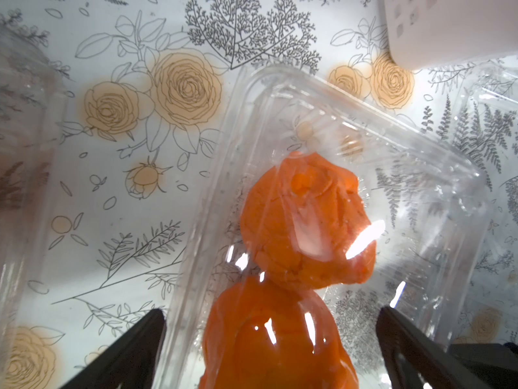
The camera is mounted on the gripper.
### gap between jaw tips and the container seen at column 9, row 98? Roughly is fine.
6 inches

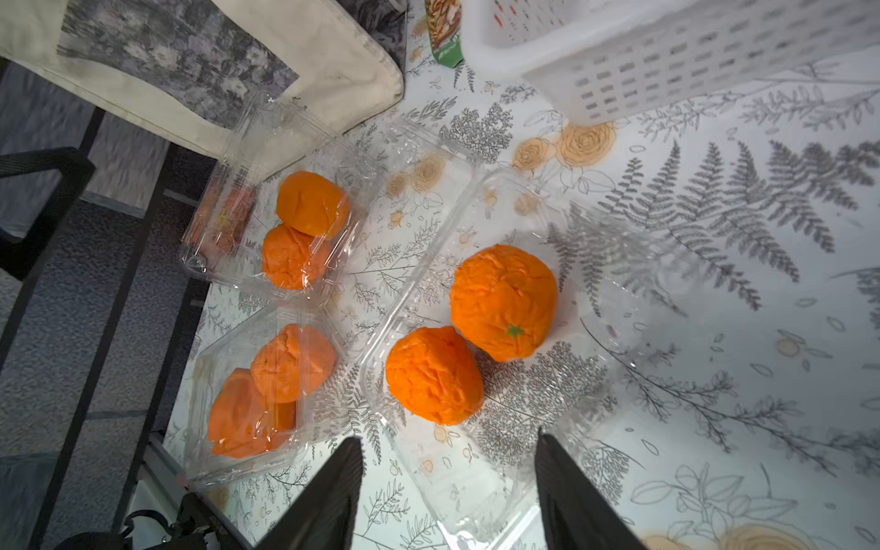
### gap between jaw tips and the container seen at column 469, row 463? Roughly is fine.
6 inches

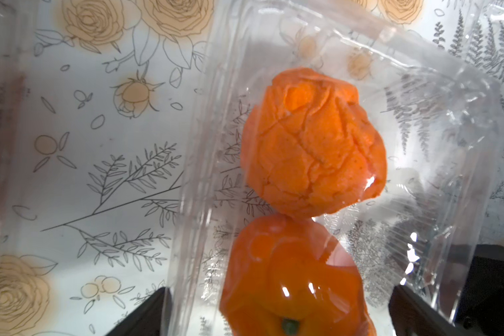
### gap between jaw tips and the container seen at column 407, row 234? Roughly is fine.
5 inches

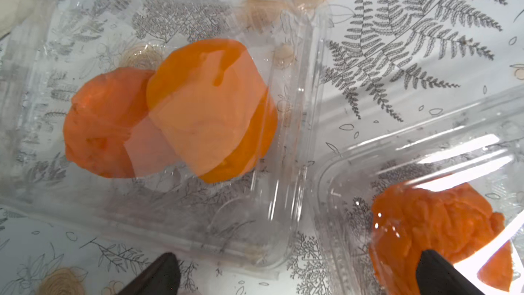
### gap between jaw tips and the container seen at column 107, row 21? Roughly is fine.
9 inches

